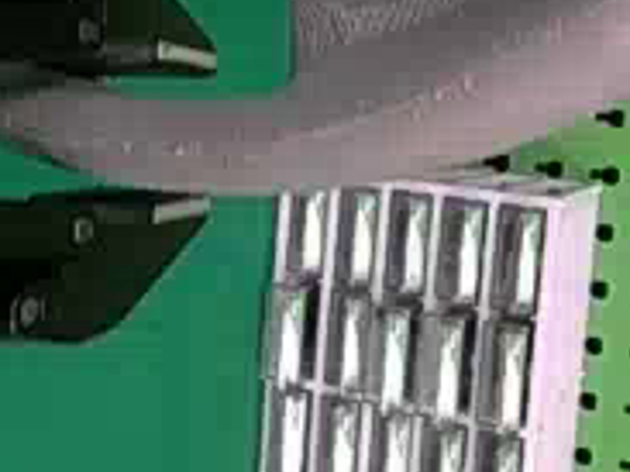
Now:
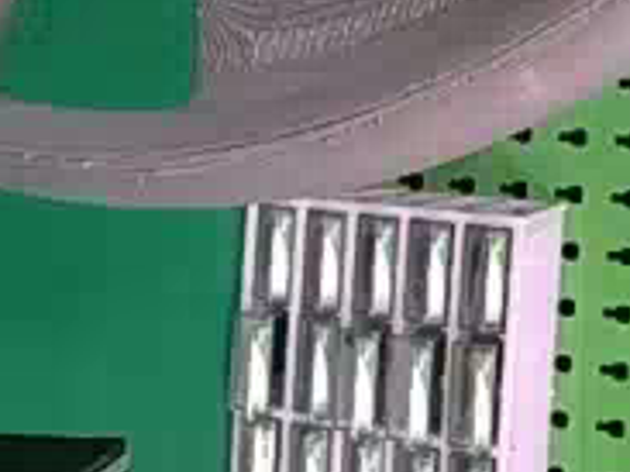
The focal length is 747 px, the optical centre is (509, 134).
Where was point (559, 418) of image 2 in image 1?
[588, 400]
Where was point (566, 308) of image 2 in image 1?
[598, 290]
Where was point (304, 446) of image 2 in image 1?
[334, 418]
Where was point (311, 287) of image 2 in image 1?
[344, 261]
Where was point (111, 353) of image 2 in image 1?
[147, 321]
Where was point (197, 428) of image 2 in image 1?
[230, 397]
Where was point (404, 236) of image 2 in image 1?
[438, 213]
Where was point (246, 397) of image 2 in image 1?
[277, 369]
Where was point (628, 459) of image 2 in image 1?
out of view
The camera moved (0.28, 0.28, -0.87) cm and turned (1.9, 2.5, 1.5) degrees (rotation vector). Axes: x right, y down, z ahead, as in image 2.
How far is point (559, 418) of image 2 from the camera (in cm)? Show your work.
Same point in image 1: (588, 400)
Lens distortion: small
Without the rotation = (588, 400) rotated by (-1.9, -2.5, -1.5) degrees = (563, 425)
Shift in y = 425 - 418 = 7 px, too small to triangulate
Depth ~ 66.7 cm
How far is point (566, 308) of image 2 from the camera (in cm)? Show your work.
Same point in image 1: (598, 290)
Lens distortion: small
Without the rotation = (598, 290) rotated by (-1.9, -2.5, -1.5) degrees = (570, 313)
Shift in y = 313 - 308 = 5 px, too small to triangulate
Depth ~ 66.4 cm
